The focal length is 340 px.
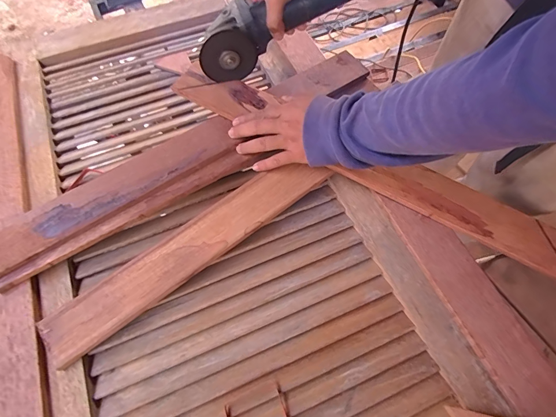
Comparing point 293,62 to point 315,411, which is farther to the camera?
point 293,62

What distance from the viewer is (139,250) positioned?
0.47 metres

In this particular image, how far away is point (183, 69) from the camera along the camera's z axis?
619 mm

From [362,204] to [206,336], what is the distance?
0.27 metres

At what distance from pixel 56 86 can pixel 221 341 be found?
55.8cm

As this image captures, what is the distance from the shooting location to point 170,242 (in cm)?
44.2

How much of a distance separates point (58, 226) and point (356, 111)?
0.40 meters

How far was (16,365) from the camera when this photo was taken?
1.245ft

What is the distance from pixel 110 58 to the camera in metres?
0.65

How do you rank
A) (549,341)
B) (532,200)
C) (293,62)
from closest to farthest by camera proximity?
(532,200) → (293,62) → (549,341)

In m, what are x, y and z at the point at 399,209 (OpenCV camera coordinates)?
(0.169, 0.002, 0.466)

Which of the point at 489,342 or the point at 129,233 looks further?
the point at 129,233

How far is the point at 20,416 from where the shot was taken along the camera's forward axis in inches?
13.99

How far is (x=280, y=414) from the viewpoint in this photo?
14.66 inches

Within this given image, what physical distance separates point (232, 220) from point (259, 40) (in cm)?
27.1

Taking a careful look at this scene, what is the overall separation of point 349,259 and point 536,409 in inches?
9.76

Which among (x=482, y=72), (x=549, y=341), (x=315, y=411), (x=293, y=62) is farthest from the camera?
(x=549, y=341)

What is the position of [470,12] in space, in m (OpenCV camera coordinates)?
(0.274, -0.279, 0.478)

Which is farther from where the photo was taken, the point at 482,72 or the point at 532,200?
the point at 532,200

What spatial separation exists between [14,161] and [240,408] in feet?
1.59

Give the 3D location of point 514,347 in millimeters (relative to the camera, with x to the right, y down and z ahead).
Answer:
(271, 160, 384)

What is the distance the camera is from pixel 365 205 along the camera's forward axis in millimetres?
478

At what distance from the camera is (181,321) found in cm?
42.2
